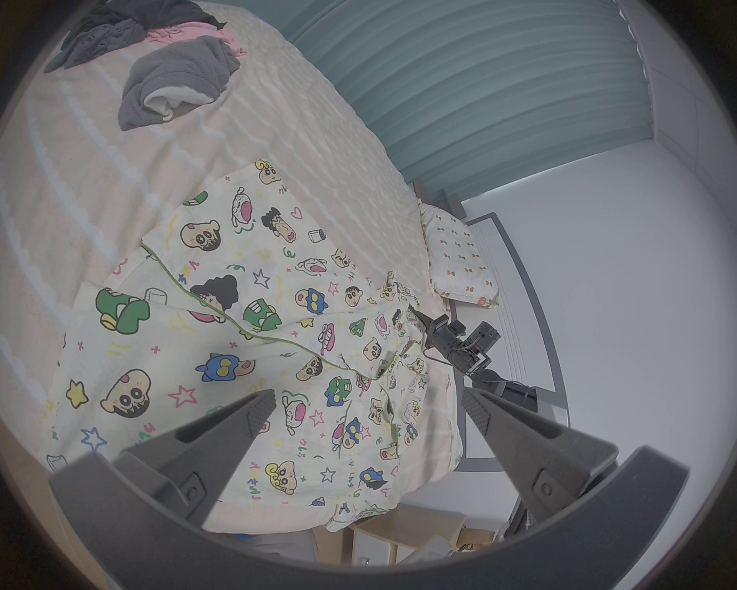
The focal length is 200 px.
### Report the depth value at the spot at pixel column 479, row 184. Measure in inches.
The camera is 52.6 in from the spot at pixel column 479, row 184.

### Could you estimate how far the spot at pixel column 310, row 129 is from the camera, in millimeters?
Roughly 432 mm from the viewpoint.

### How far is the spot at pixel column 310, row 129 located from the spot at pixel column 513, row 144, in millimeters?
Straight line: 1479 mm.

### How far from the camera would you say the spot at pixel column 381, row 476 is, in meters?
Looks like 0.265 m.

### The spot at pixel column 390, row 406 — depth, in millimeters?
Depth: 346 mm.

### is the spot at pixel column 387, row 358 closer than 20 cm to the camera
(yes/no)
no

